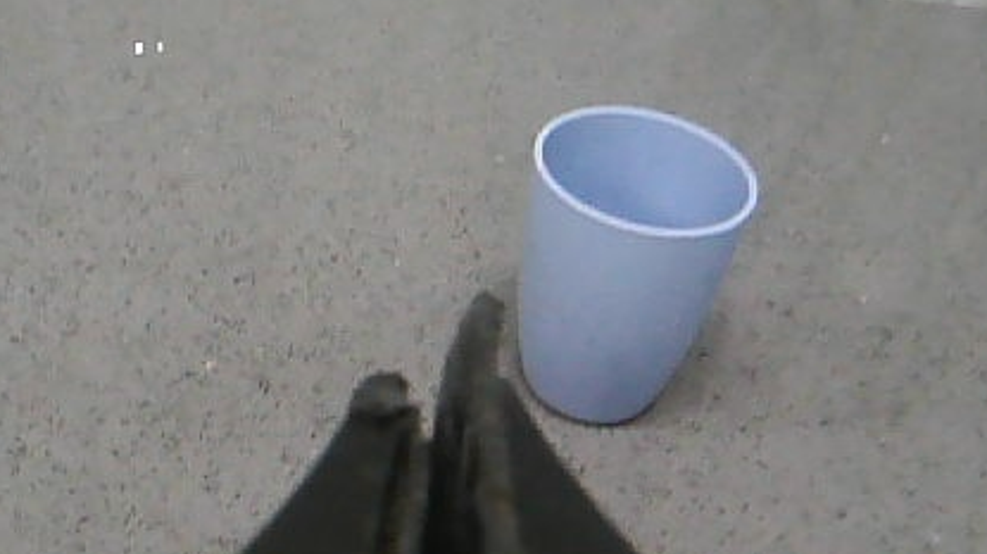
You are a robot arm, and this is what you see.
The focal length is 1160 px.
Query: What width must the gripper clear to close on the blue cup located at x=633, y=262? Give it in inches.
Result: 2.7 in
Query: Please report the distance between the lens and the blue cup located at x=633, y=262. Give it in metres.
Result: 0.382 m
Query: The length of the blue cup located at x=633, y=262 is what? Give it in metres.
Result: 0.119 m
